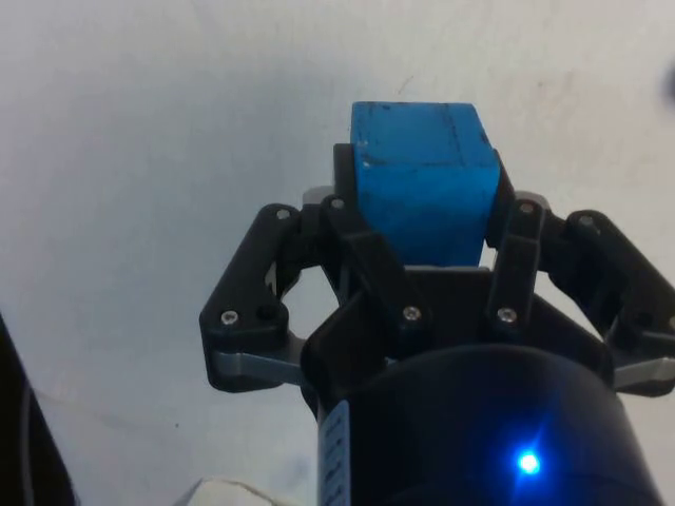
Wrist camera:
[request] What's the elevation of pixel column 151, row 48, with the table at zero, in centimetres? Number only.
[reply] 0.0
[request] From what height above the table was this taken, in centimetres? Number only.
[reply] 37.3
